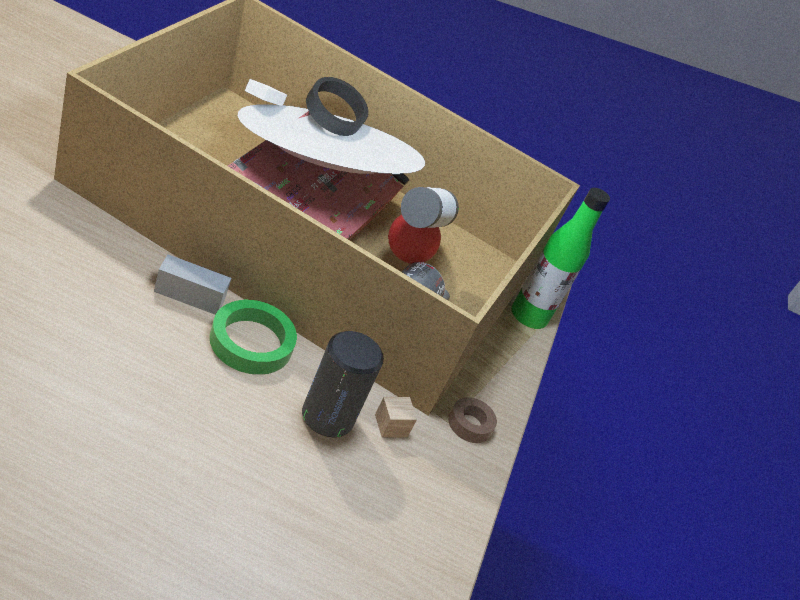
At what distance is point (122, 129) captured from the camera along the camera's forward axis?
1.227m

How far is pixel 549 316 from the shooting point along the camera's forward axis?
142.7 cm

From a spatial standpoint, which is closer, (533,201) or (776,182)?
(533,201)

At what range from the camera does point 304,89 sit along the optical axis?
5.103ft

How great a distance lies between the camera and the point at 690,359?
3.041m

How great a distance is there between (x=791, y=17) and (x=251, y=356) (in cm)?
419.5

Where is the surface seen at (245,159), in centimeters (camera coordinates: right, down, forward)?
(-20.9, -19.0, 132.3)

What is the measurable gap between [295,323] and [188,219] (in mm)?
191

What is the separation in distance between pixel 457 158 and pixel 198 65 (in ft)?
1.386

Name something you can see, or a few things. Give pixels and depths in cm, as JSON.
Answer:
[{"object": "plate", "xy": [329, 144], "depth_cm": 138.6}]

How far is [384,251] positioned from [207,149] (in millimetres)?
313

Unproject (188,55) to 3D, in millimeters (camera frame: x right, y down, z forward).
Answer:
(-315, -364, 1459)

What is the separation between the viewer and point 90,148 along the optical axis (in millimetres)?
1269

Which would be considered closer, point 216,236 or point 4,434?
point 4,434

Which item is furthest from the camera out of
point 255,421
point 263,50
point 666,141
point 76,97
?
point 666,141

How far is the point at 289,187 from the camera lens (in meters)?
1.342

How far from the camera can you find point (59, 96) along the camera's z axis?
1464 mm

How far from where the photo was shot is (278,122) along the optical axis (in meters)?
1.397
